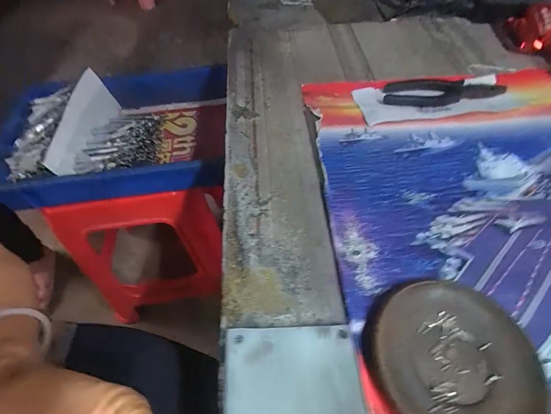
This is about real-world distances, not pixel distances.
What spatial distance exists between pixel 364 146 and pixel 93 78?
0.570m

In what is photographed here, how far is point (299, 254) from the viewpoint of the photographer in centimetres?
28.5

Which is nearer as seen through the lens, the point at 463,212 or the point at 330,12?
the point at 463,212

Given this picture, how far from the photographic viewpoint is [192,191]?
0.555 meters

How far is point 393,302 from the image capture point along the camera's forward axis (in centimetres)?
24.5

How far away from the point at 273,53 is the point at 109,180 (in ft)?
1.116

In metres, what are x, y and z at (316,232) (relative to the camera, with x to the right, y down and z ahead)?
(0.039, 0.025, 0.299)

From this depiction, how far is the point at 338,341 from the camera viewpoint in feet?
0.765

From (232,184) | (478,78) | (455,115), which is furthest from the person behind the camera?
(478,78)

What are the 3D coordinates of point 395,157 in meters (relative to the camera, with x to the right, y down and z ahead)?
(0.139, -0.057, 0.360)

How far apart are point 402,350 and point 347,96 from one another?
0.323m

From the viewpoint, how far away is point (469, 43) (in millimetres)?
518

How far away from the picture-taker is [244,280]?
270 mm

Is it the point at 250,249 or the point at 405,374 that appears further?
the point at 250,249

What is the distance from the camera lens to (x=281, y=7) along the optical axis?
0.644 metres

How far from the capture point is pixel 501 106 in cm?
40.7

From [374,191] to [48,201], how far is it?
1.717 ft

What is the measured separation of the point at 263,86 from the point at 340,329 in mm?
343

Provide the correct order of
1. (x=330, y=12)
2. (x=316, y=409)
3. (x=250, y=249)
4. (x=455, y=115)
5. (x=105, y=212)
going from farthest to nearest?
(x=330, y=12) > (x=105, y=212) > (x=455, y=115) > (x=250, y=249) > (x=316, y=409)

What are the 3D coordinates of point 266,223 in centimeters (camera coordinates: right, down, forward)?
(-0.9, 1.7, 30.7)

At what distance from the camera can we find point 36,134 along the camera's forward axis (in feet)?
1.738

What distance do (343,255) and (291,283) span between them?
5.3cm

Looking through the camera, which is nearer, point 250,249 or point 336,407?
point 336,407
